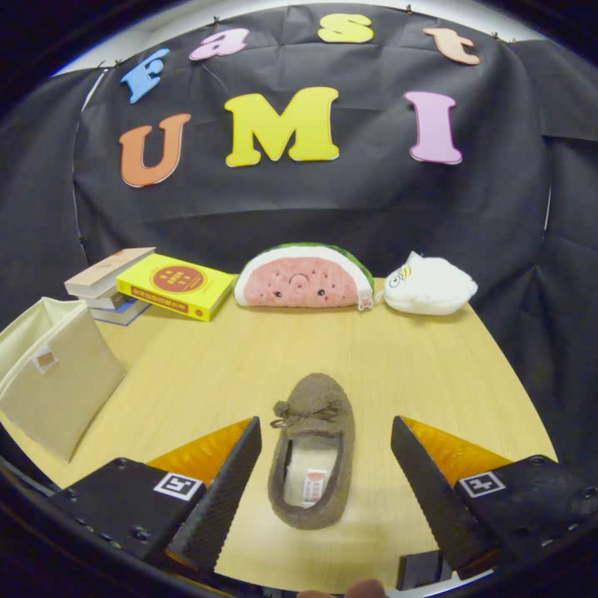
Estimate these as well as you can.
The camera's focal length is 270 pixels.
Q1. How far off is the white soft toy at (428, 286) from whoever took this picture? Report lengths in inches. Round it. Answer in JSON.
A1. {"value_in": 20}

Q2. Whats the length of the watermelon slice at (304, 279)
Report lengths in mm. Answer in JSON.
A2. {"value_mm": 272}

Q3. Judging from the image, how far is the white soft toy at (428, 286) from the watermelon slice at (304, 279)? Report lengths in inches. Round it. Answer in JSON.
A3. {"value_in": 10}

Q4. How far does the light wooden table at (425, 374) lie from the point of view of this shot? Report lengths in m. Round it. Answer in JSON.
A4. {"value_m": 0.39}

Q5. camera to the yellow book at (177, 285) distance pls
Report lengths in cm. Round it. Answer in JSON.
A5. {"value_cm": 54}

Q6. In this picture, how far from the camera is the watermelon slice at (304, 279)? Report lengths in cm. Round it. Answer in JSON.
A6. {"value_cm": 54}

